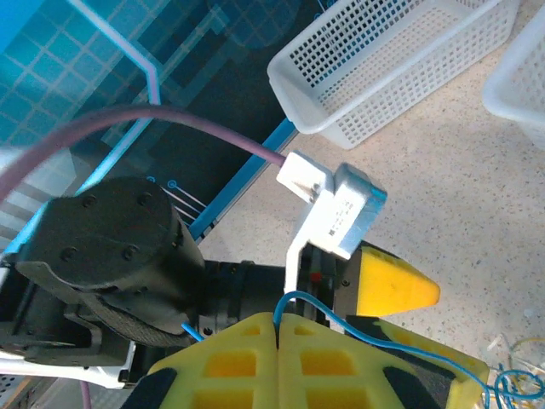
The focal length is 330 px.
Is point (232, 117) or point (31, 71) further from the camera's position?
point (232, 117)

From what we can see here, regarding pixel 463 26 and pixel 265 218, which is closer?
pixel 463 26

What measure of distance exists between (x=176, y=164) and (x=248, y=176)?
5.60 inches

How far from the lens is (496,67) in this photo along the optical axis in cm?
33.5

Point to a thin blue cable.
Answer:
[396,345]

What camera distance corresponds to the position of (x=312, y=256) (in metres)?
0.204

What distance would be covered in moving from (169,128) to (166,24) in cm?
16.8

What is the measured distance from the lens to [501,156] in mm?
396

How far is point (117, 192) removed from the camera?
156mm

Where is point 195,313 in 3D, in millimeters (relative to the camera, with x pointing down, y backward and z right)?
(58, -183, -43)

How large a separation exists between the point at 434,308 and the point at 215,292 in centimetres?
27.4

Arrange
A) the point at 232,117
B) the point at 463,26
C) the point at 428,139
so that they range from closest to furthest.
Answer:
1. the point at 463,26
2. the point at 428,139
3. the point at 232,117

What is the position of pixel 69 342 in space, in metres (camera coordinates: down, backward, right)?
(0.079, -0.192, -0.119)

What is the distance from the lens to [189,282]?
0.166 metres

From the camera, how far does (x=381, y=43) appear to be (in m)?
0.614

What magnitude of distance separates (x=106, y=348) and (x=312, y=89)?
1.920 feet

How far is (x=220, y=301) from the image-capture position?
0.188 metres

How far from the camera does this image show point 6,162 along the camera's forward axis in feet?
1.680
